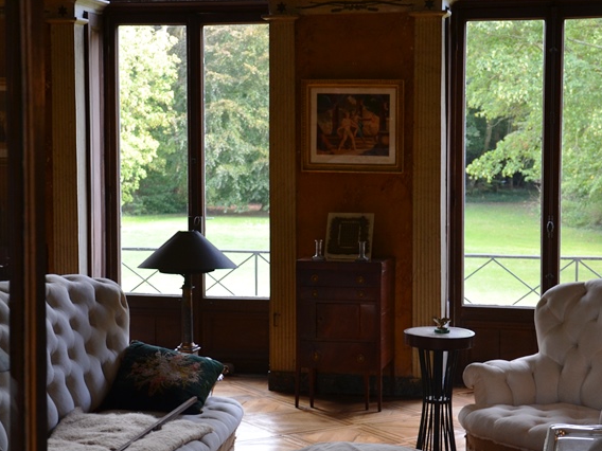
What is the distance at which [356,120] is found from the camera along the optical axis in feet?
23.3

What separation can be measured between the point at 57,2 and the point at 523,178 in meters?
3.75

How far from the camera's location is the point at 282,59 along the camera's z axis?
7193mm

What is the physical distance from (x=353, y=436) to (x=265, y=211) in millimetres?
2247

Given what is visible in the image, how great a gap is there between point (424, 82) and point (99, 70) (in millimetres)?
2639

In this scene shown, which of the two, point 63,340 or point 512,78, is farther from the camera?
point 512,78

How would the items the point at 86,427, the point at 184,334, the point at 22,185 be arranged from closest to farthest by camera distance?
the point at 22,185
the point at 86,427
the point at 184,334

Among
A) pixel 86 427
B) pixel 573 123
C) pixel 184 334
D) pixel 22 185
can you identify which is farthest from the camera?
pixel 573 123

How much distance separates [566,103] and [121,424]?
433 centimetres

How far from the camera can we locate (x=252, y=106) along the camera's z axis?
7682 millimetres

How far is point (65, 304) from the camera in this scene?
456 centimetres

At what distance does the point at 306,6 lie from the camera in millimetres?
7095

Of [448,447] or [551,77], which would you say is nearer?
[448,447]

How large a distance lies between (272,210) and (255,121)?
0.82 metres

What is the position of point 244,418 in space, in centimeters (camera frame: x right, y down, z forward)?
(-37, 128, 649)

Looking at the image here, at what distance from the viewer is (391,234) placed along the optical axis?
7087 millimetres

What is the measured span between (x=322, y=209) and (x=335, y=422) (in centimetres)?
161

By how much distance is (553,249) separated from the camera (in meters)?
7.19

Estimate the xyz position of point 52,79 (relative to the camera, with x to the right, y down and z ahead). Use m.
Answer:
(-1.91, -1.12, 7.57)

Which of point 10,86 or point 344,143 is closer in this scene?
point 10,86

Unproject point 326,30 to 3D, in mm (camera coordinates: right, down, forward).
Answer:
(188, -1418, 7101)

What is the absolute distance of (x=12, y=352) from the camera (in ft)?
5.42

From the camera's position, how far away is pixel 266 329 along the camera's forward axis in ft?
25.4
